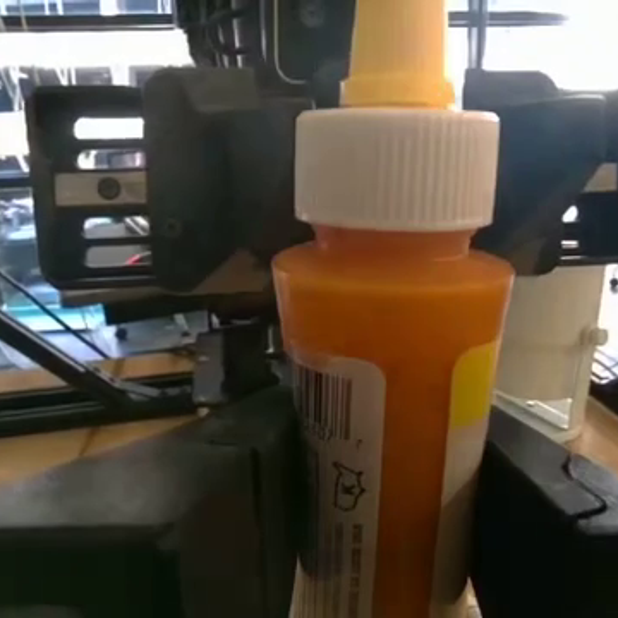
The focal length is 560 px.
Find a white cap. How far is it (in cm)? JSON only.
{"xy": [395, 165], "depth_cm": 6.5}
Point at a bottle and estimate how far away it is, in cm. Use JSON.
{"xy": [392, 297], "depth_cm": 6.7}
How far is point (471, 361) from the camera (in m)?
0.073
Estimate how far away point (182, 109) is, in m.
0.138
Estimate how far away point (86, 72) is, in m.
2.972
